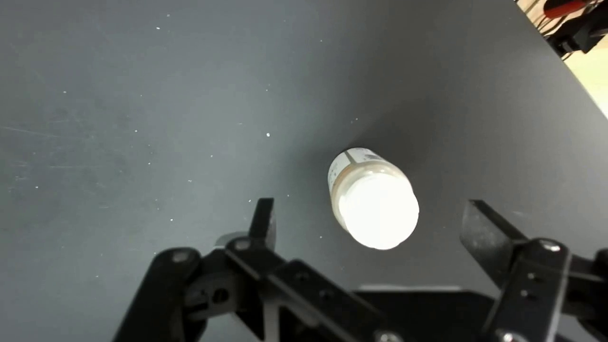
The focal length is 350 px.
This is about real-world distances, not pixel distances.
(1) distance the point at (117,294) and the point at (522,325)
Solution: about 0.351 metres
(2) How far is the point at (498,175) located from the point at (479,148)?
Solution: about 0.030 metres
(3) Compute the norm of the vector from the point at (375,105) to the point at (403,125).
Solution: about 0.029 metres
(4) Check whether the distance from the camera to the point at (448,140) is below 0.12 metres.
Solution: no
(5) The point at (479,148) is how far from the camera?
Solution: about 0.294 metres
(6) Looking from the camera, how much further away is the point at (375,105) than the point at (522,325)?
Solution: about 0.216 metres
(7) What's the camera's distance to the point at (498,175)?
Solution: about 0.299 metres
(8) What is the depth value of the point at (117,294)?
Solution: about 0.330 metres
